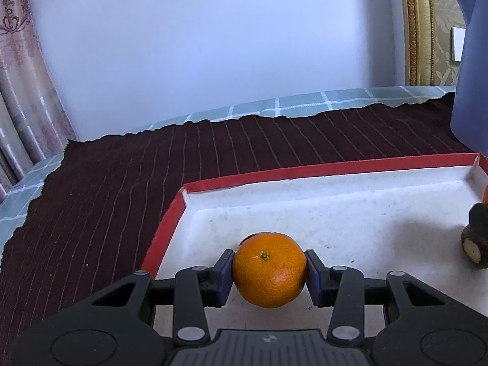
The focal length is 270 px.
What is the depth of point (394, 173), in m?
0.232
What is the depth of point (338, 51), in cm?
62.7
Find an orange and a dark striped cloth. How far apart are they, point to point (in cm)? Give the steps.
Orange: pixel (269, 269), depth ≈ 12.1 cm
Dark striped cloth: pixel (113, 187), depth ≈ 34.1 cm
Difference in the image plane ≈ 23.4 cm
Depth difference = 34.1 - 12.1 = 22.0 cm
Distance = sqrt(difference in the image plane^2 + depth difference^2) = sqrt(23.4^2 + 22.0^2) = 32.1 cm
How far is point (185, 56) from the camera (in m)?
0.677
